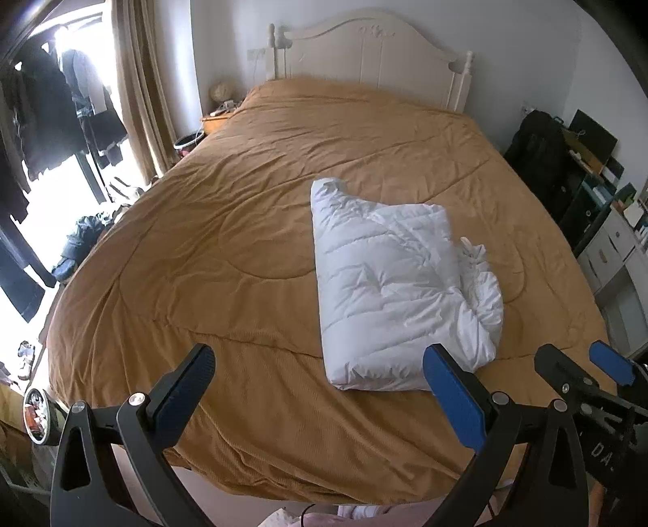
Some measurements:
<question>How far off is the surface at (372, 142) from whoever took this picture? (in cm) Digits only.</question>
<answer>80</answer>
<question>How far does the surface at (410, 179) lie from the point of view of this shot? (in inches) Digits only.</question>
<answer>25</answer>
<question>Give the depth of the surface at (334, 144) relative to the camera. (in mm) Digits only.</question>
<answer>758</answer>
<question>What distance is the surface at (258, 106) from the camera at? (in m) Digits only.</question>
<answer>1.12</answer>
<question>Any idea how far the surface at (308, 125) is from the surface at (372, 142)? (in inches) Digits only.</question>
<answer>11</answer>
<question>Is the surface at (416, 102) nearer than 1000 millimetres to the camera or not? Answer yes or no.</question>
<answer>No.</answer>
